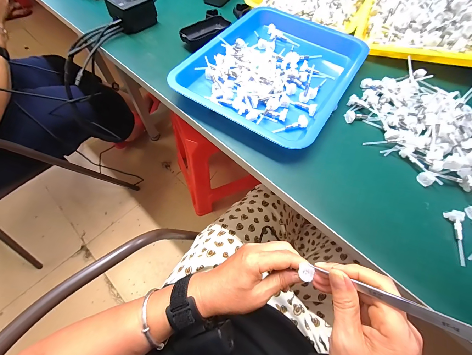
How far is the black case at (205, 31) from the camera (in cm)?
45.7
